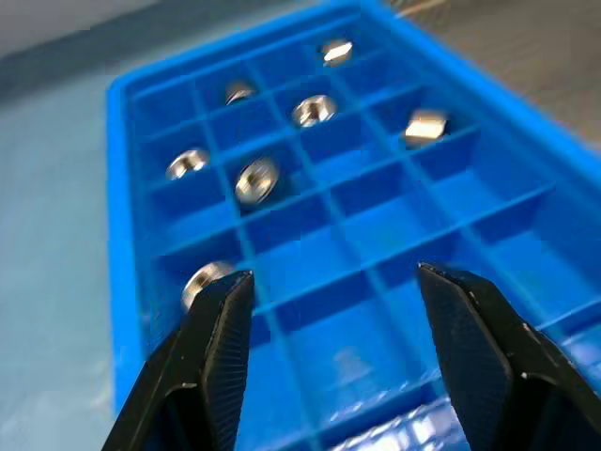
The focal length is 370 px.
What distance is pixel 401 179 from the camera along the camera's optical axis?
228 millimetres

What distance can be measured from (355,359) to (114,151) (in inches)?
8.03

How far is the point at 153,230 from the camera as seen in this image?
23.0 centimetres

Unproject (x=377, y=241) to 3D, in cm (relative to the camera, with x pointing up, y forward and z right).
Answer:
(-0.8, 22.7, 4.7)

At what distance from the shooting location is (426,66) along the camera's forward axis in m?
0.25

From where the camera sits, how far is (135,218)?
213mm

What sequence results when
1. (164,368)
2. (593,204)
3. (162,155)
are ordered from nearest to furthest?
(164,368) < (593,204) < (162,155)

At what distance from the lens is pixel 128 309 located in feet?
0.56

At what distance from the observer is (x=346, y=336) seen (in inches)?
7.73

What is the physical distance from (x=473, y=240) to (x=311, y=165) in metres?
0.13

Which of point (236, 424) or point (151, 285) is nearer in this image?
point (236, 424)

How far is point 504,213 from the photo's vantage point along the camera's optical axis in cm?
18.7

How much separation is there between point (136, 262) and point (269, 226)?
2.94 inches

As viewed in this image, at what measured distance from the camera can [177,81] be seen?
30.6 centimetres

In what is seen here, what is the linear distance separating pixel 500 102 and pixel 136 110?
10.38 inches

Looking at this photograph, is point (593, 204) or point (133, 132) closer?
point (593, 204)

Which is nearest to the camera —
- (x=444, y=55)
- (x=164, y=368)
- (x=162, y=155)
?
(x=164, y=368)

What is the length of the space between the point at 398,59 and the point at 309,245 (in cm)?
16.1

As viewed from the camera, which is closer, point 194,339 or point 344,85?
point 194,339

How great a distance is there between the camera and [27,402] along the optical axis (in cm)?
22.6

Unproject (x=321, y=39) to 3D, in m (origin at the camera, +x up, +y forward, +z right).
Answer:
(0.161, 0.314, 0.019)

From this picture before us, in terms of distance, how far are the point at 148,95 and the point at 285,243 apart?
181 mm

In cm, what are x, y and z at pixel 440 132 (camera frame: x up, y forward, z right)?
(5.9, 23.0, 8.8)
